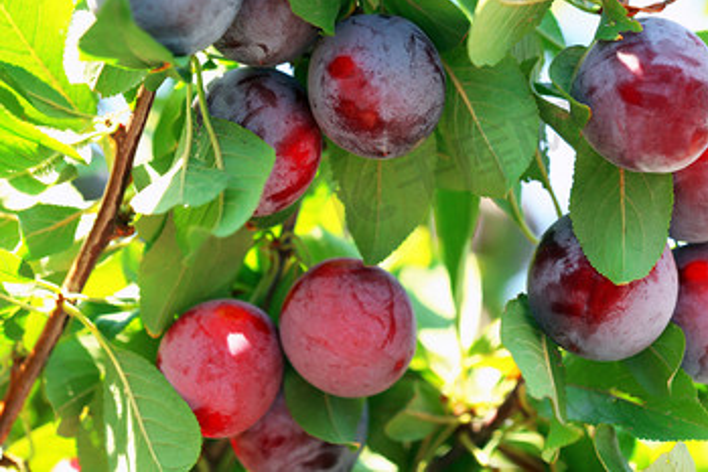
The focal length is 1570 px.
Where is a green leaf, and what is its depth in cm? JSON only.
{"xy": [635, 402], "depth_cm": 52.3}
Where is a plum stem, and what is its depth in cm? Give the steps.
Location: (205, 114)
Edge pixels: (193, 57), (220, 169)
Size in pixels = sqrt((220 - 193)**2 + (169 - 57)**2) = 115 px
Real size ~ 3.5 cm
Depth = focal length * real size / size in pixels = 1570 * 3.5 / 115 = 47.8 cm
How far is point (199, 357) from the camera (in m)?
0.519
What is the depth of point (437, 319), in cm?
67.0
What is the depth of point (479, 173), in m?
0.488
